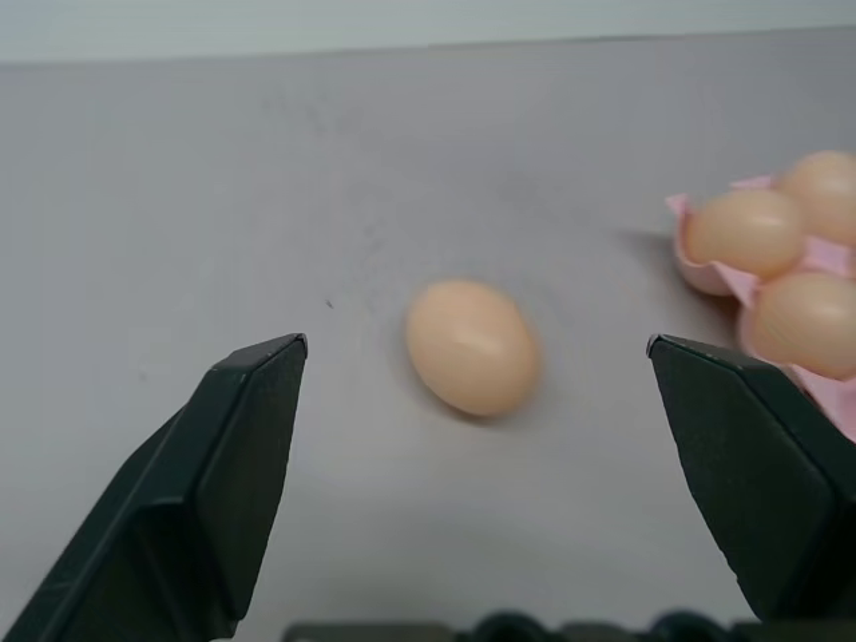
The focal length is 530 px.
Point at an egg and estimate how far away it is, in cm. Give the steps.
Location: (474, 348)
Edges: (432, 286), (512, 409)
Apparent span = √((512 − 432)² + (409 − 286)²) = 147 px
Real span ≈ 4.6 cm
Depth = focal length × real span ÷ apparent span = 530 × 4.6 ÷ 147 = 16.6 cm
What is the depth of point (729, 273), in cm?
19.2
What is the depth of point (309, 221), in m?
0.215
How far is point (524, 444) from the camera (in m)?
0.162
